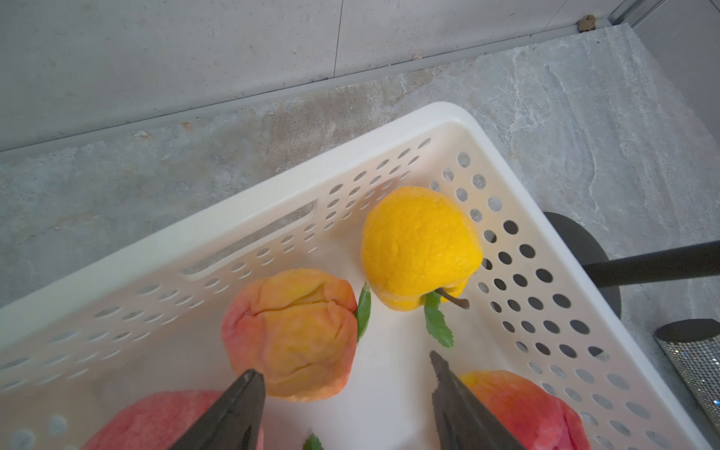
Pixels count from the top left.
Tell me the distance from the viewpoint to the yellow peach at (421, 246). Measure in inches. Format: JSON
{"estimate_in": 4.6}
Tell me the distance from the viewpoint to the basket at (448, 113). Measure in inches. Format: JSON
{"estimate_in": 4.8}
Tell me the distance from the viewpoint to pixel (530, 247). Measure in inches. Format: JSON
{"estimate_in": 4.9}
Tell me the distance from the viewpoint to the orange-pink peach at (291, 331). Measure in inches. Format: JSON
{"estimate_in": 3.9}
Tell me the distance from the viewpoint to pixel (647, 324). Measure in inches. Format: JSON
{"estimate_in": 8.4}
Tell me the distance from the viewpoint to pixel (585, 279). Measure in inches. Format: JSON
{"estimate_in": 4.5}
